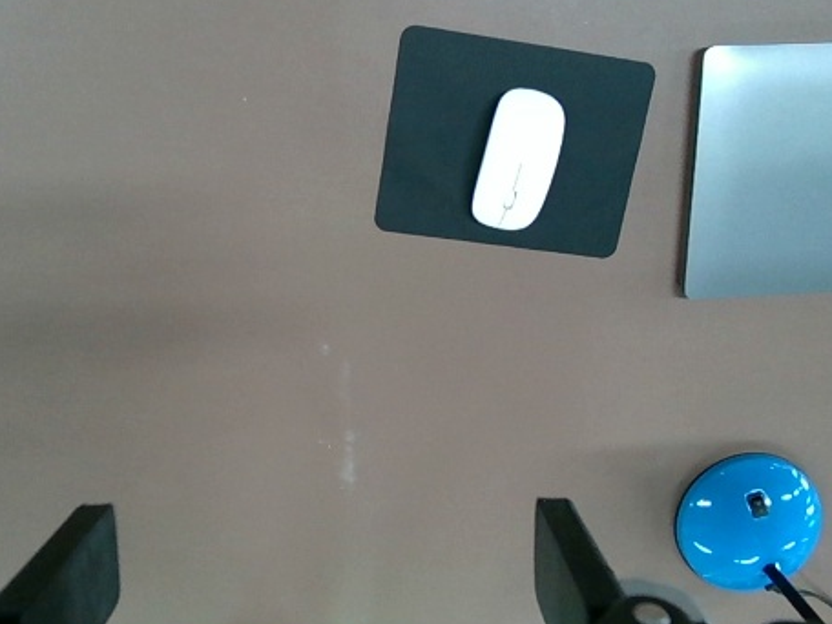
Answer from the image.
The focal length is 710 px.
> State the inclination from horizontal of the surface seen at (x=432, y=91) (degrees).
0°
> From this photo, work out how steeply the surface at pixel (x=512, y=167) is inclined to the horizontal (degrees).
3°
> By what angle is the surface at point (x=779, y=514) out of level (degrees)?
6°
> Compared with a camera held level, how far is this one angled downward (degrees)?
69°
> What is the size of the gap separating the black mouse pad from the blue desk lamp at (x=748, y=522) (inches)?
9 inches
